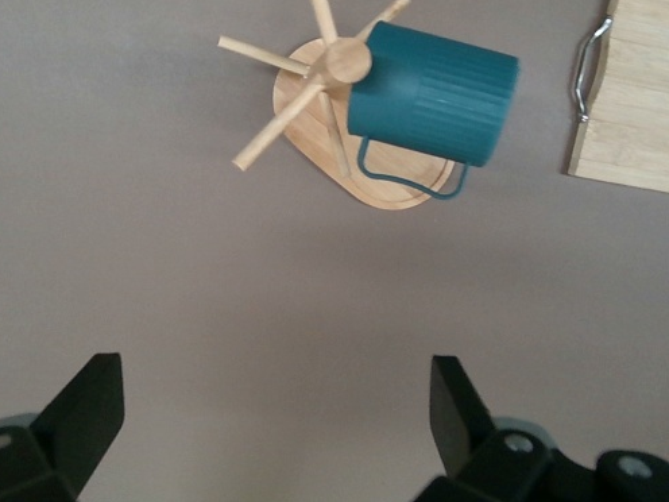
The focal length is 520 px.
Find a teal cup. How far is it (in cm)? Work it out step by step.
Pixel: (434, 95)
Edges: (353, 89), (498, 134)
Size in the image = sqrt((498 - 353)**2 + (134 - 89)**2) = 152 px
Real size ~ 9.4 cm
Distance = focal length * real size / size in the image = 520 * 9.4 / 152 = 32.2 cm
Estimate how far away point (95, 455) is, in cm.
13.3
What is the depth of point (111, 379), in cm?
14.3
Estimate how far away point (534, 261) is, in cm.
61.8
